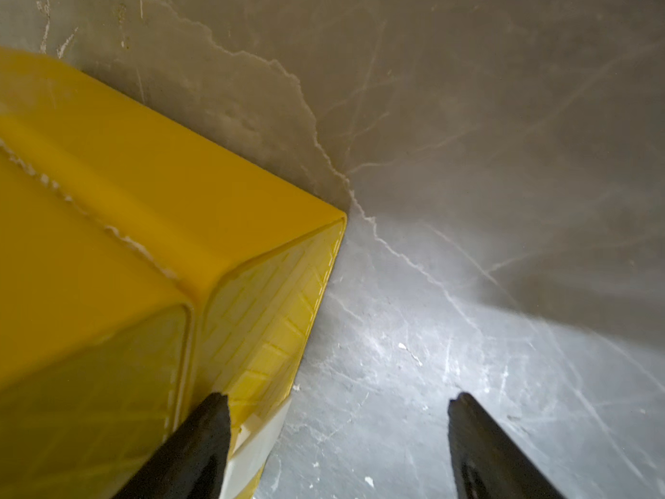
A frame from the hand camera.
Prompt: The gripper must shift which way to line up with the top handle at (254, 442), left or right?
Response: Going by the photo, left.

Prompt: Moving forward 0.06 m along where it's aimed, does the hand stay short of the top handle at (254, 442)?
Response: no

